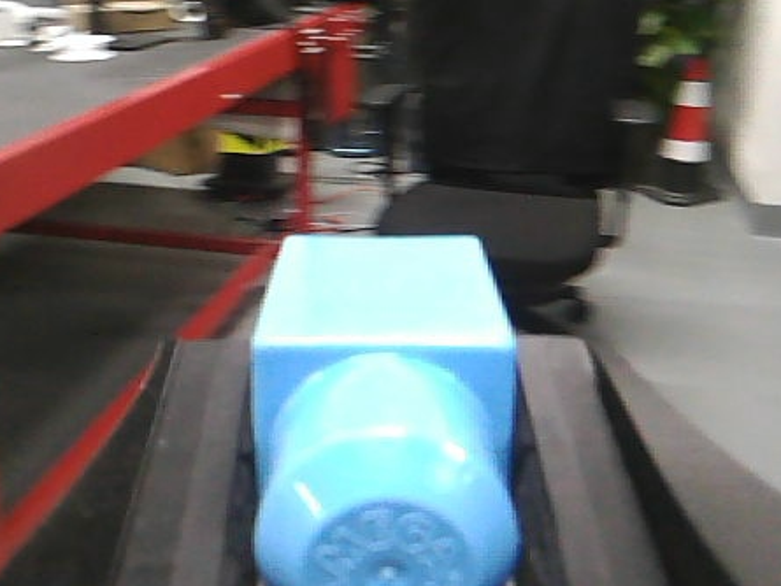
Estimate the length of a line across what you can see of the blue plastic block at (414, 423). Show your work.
True size ≈ 2.9 cm
Edges: (253, 425), (515, 422)
Size in the image = √((515 - 253)² + (425 - 422)²) = 262 px
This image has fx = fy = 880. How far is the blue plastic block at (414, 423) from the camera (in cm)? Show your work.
Depth = focal length · true size / size in the image = 880 · 2.9 / 262 = 9.7 cm
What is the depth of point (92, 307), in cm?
237.2
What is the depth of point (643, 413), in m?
0.093
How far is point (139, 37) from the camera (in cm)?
201.9
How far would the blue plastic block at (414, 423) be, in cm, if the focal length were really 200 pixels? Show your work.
Depth = focal length · true size / size in the image = 200 · 2.9 / 262 = 2.2 cm
